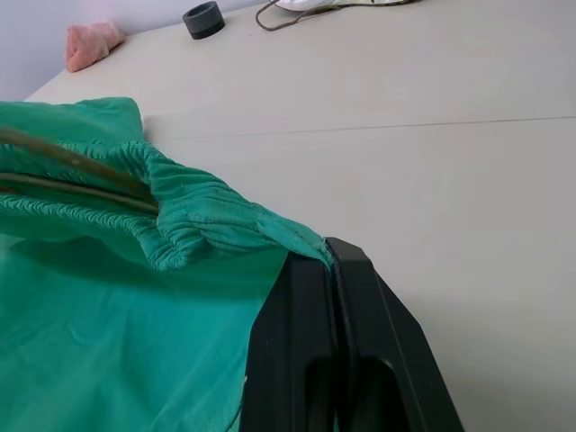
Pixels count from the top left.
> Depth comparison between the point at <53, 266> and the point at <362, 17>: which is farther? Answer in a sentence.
In this photo, of the point at <53, 266> and the point at <362, 17>, the more distant one is the point at <362, 17>.
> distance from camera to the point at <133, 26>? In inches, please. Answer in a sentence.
Relative to the camera, the point at <133, 26> sits at a depth of 29.8 inches.
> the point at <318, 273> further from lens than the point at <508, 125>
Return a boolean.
False
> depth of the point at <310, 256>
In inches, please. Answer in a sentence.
The point at <310, 256> has a depth from the camera of 3.0 inches.
